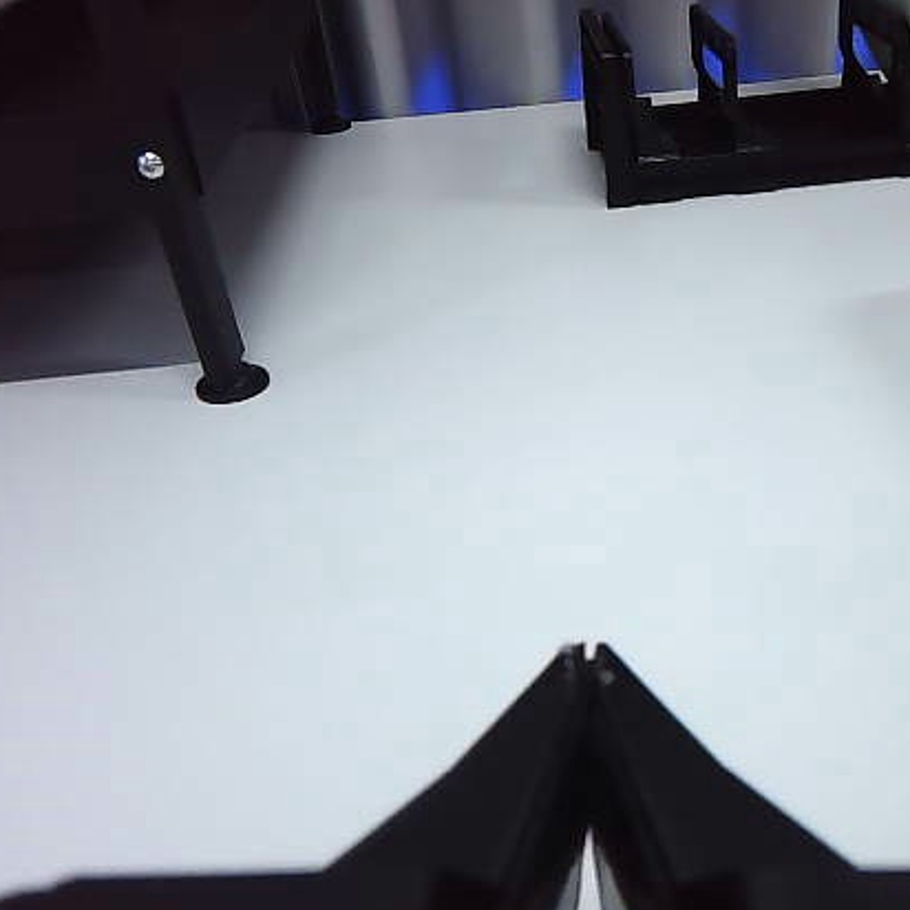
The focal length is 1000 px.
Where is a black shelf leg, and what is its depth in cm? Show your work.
Location: (233, 381)
Edge pixels: (187, 194), (236, 400)
Size in pixels = √((236 − 187)² + (400 − 194)²) = 212 px
Real size ≈ 8.0 cm
Distance from the camera = focal length × real size ÷ size in pixels = 1000 × 8.0 ÷ 212 = 37.7 cm
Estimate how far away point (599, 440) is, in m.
0.356
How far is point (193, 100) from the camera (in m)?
0.364
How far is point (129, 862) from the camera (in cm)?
22.7
